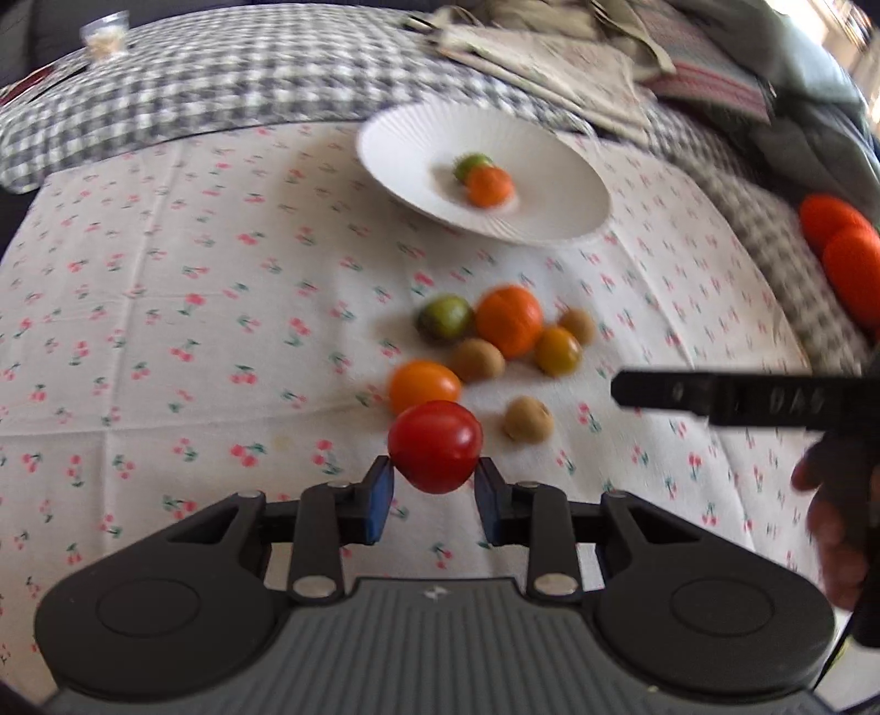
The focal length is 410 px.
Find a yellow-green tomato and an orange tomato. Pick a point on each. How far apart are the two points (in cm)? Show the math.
Yellow-green tomato: pixel (556, 350), depth: about 23.7 cm
Orange tomato: pixel (424, 385), depth: about 20.3 cm
Difference in the image plane: about 8.0 cm
Depth difference = 23.7 - 20.3 = 3.4 cm
Distance = sqrt(difference in the image plane^2 + depth difference^2) = sqrt(8.0^2 + 3.4^2) = 8.7 cm
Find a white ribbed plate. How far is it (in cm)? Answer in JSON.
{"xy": [407, 148], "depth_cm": 31.5}
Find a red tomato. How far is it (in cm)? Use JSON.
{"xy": [436, 445], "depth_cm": 13.9}
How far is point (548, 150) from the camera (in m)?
0.348
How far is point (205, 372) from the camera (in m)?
0.209
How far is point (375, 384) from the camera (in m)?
0.225
